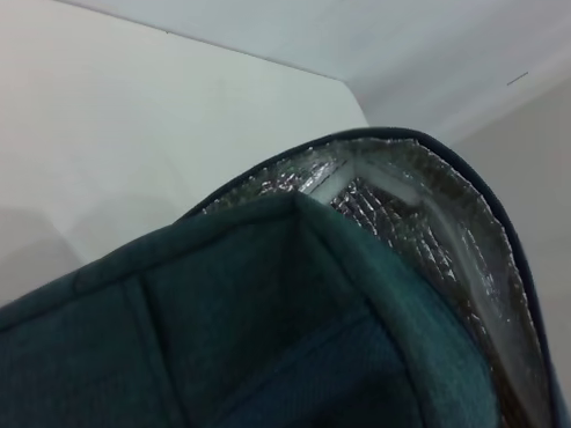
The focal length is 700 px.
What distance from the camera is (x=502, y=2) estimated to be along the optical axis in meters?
0.843

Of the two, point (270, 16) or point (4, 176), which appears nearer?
point (4, 176)

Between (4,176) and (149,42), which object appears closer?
(4,176)

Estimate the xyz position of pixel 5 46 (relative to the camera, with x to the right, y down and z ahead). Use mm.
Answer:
(-159, -95, 400)

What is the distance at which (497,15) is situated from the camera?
879mm

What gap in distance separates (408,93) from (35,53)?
698mm

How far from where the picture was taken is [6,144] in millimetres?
367

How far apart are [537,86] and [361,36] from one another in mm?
752

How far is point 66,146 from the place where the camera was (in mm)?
404

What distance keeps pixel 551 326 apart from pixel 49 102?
1.363 metres

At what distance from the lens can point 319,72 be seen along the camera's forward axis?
31.42 inches

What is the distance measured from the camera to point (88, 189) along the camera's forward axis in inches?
15.83

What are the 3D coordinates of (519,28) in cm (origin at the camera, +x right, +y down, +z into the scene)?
(31.4, -25.1, 96.3)

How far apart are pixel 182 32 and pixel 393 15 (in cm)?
25.9

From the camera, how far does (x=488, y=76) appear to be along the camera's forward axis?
1.137 meters

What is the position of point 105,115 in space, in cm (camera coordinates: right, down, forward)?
(-11.4, -6.3, 44.7)

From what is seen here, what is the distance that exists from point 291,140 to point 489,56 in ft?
1.622

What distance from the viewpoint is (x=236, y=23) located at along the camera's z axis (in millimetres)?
599

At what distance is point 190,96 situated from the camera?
1.791 feet

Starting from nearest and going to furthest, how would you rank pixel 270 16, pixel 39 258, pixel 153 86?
pixel 39 258 → pixel 153 86 → pixel 270 16

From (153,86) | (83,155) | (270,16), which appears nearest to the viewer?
(83,155)

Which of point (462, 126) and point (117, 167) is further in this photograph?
point (462, 126)

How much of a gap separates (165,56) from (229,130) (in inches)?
3.07
